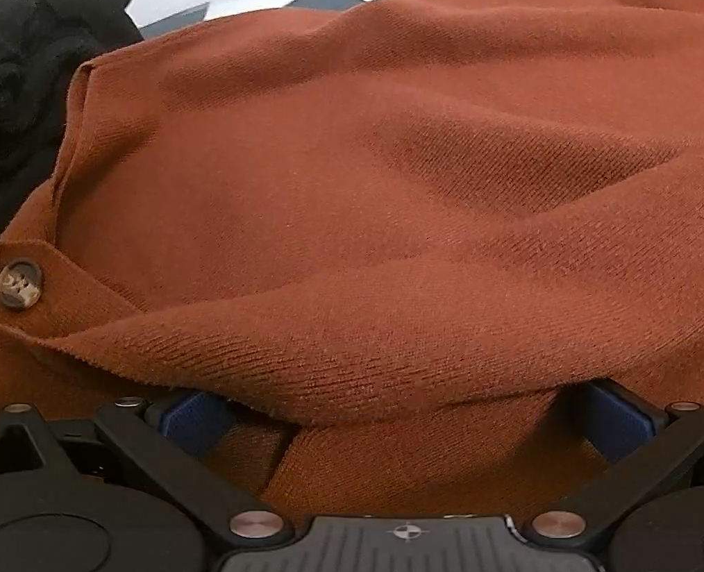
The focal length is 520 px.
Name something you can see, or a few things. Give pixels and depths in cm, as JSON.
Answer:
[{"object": "button", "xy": [19, 284], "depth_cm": 16.7}, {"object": "rust cardigan", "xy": [439, 179], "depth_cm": 20.5}]

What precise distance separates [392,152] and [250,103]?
87 mm

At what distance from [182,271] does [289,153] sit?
7.3cm

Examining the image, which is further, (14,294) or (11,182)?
(11,182)

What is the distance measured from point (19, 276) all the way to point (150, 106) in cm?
12.0

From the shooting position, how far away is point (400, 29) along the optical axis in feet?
0.816

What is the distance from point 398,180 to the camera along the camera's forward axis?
0.684 feet

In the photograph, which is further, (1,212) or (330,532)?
(1,212)

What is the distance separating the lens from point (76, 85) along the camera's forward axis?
21.4cm

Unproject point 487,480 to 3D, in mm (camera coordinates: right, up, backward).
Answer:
(34, -52, -126)

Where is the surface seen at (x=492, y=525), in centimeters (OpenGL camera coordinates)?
(1.8, -3.2, -6.1)

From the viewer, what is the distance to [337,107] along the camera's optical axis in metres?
0.241

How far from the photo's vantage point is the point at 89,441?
3.40 inches

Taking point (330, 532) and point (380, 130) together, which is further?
point (380, 130)

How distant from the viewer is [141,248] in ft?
0.677

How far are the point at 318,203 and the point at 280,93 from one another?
0.084m

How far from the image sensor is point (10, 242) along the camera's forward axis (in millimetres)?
173

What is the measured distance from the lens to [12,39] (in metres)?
0.229
